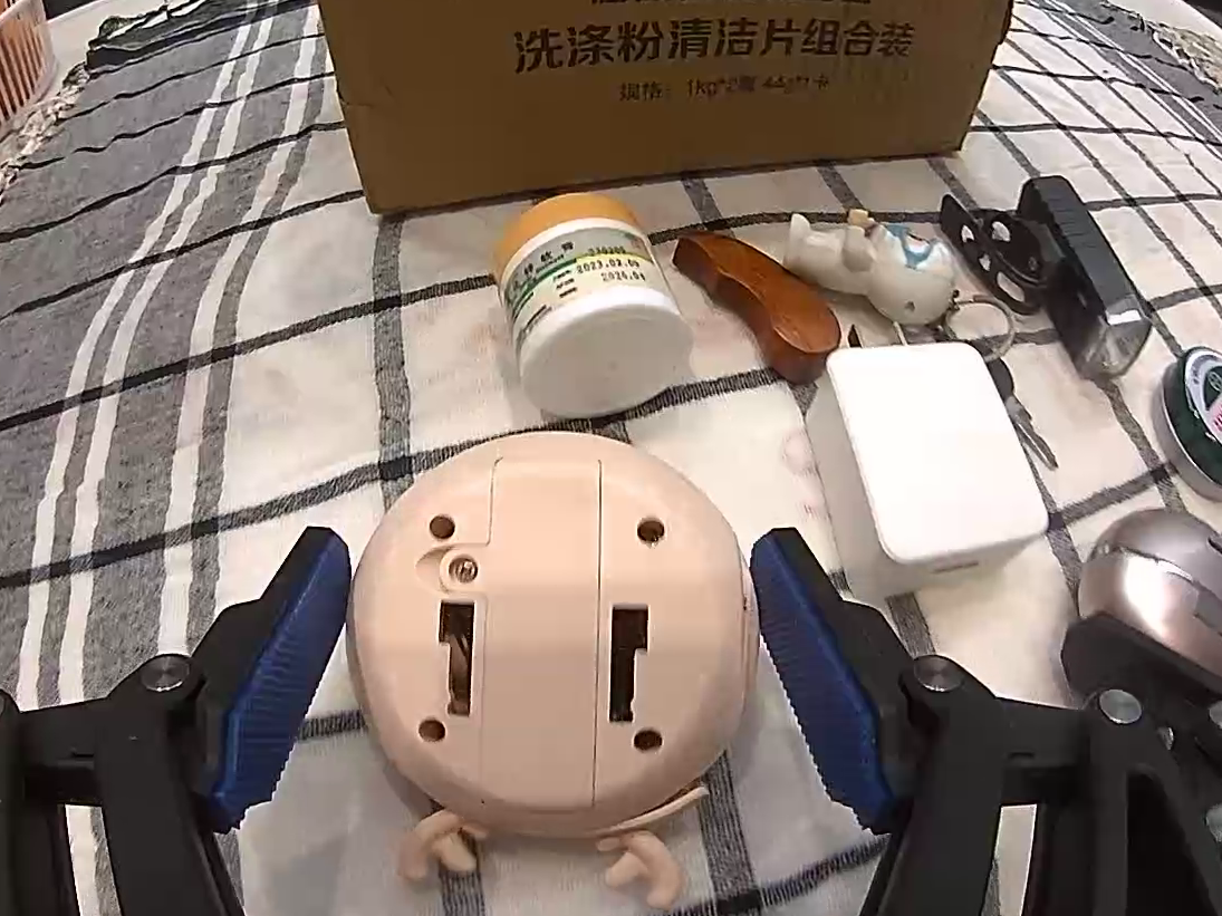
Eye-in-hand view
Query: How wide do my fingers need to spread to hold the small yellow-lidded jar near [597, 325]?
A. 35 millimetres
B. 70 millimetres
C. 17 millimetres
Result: A
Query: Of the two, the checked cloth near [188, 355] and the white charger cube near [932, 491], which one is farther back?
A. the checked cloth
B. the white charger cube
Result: A
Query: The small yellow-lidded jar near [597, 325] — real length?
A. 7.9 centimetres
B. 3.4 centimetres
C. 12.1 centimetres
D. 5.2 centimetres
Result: D
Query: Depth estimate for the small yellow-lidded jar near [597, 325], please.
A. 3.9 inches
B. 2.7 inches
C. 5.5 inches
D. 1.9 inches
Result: C
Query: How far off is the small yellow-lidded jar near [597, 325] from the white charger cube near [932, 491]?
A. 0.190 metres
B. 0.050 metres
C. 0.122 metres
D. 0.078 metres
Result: D
